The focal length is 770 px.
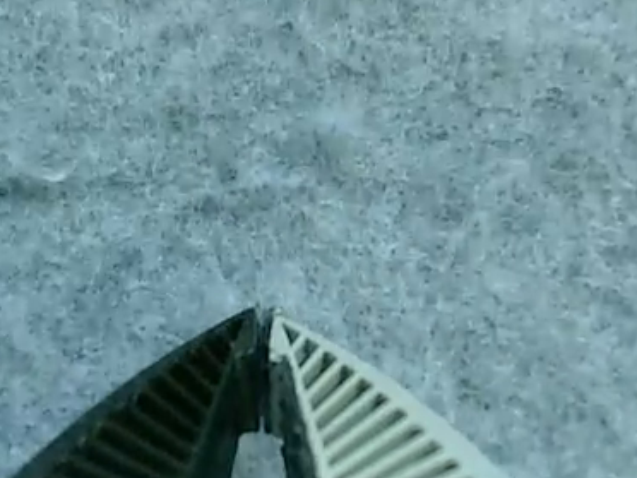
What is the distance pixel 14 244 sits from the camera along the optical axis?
0.132m

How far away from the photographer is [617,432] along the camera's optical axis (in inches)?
5.27

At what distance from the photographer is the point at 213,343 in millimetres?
118

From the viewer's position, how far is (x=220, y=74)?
0.134m

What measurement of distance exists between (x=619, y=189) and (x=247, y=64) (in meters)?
0.068

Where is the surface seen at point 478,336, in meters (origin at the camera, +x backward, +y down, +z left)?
(-0.134, 0.017, -0.027)

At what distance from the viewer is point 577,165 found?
0.443 ft

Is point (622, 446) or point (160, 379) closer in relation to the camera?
point (160, 379)

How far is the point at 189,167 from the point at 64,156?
2.2 centimetres

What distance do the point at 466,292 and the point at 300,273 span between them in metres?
0.029

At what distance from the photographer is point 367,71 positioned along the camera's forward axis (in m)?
0.135

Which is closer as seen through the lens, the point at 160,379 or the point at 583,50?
the point at 160,379

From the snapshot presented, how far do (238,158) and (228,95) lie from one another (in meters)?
0.011

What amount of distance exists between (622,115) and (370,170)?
4.4cm

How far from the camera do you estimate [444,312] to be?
0.134 metres

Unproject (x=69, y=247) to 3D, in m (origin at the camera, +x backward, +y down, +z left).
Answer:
(-0.133, 0.001, 0.043)

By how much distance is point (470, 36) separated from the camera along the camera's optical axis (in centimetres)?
13.5

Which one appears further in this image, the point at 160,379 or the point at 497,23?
the point at 497,23

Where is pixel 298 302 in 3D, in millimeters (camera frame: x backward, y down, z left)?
(-133, 11, 3)

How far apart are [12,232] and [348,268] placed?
5.8cm

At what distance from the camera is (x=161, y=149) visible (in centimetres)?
13.3
